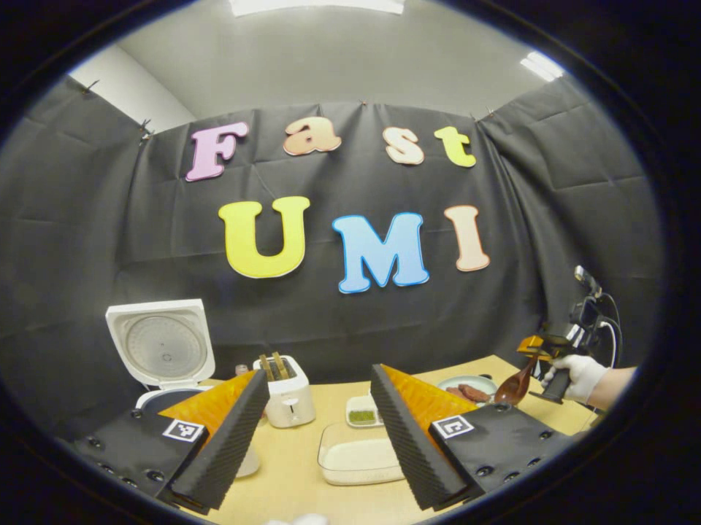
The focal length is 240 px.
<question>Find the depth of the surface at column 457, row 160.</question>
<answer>About 0.940 metres</answer>
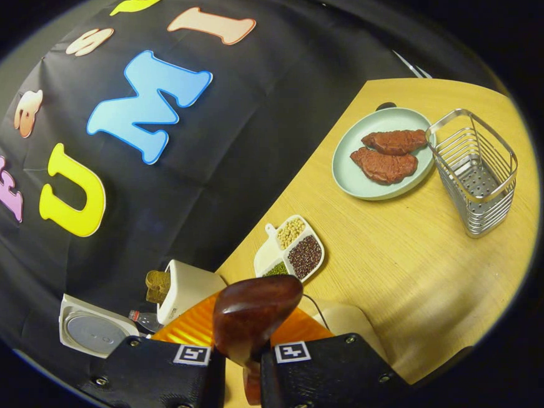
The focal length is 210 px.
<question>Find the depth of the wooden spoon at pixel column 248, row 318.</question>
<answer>About 0.052 metres</answer>
